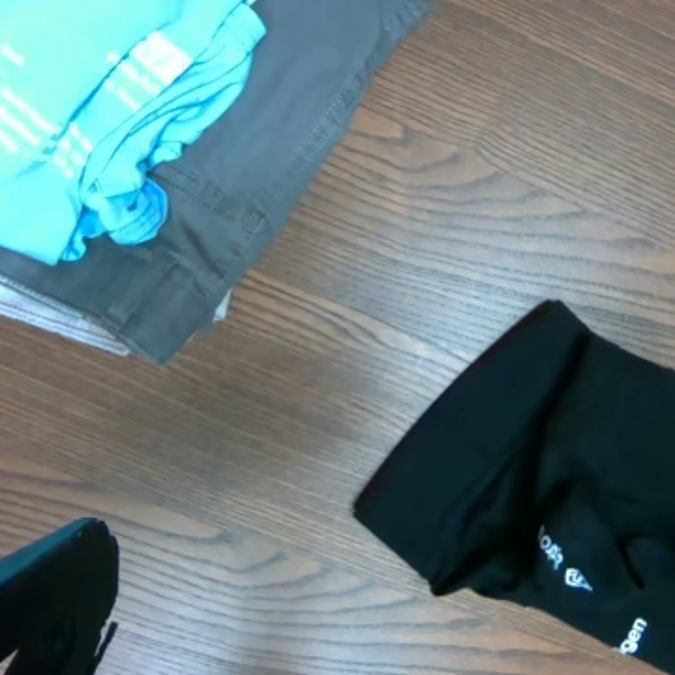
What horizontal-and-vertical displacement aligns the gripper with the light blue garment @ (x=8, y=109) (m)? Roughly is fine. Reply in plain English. The in-plane displacement between the gripper axis and the light blue garment @ (x=8, y=109) amounts to 0.18m left and 0.04m up.
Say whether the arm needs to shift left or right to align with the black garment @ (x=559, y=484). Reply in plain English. Measured against the claw, the black garment @ (x=559, y=484) lies right.
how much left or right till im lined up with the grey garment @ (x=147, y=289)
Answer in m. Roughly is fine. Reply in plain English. To line the gripper up with the grey garment @ (x=147, y=289), it needs to move 0.13m left.
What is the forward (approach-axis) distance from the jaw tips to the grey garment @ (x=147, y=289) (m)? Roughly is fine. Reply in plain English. Projected onto the approach axis, the distance from the fingertips to the grey garment @ (x=147, y=289) comes to 0.21m.
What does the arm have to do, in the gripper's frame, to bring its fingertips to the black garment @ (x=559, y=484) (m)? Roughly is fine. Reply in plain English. In the gripper frame, the offset from the fingertips to the black garment @ (x=559, y=484) is 0.10m right, 0.19m down and 0.25m forward.
